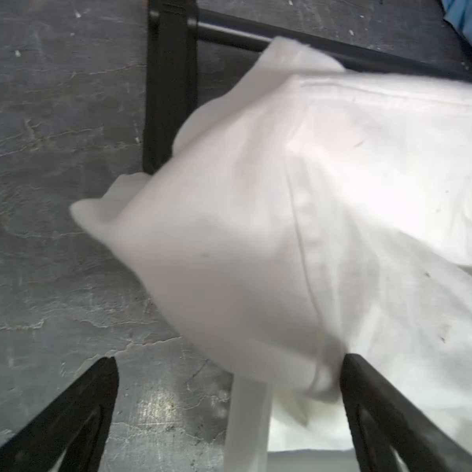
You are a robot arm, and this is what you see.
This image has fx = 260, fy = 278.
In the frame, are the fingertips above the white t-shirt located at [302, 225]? no
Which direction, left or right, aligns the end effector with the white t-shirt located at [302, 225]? right
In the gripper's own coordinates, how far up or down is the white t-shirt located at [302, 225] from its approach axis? up: 0.044 m
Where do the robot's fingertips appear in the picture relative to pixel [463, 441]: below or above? above
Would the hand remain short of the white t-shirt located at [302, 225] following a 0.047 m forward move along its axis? no
